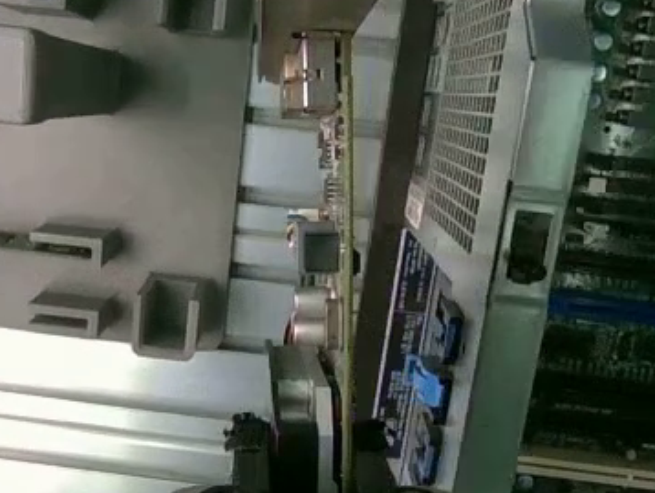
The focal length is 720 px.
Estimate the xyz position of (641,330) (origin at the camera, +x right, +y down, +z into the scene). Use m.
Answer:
(0.153, 0.041, 0.367)

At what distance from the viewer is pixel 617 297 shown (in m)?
0.36

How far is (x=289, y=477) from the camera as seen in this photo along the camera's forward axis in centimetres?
13.3

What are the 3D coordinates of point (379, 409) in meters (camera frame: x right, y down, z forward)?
(0.026, 0.083, 0.375)

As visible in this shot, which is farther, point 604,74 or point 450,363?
point 604,74

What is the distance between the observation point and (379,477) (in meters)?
0.13

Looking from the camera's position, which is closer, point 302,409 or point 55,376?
point 302,409

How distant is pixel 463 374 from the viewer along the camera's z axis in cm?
22.0

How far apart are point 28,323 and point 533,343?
0.25 m

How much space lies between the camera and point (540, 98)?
19.2 cm

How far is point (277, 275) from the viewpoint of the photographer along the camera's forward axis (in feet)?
1.23

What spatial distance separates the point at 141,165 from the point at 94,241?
0.151ft

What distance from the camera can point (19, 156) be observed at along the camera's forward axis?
0.35 metres

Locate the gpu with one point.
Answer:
(341, 184)

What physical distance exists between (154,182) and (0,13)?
11.1 cm

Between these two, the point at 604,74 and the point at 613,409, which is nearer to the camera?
the point at 604,74

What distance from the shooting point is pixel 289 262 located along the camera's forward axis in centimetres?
37.3

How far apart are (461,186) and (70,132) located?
0.671ft
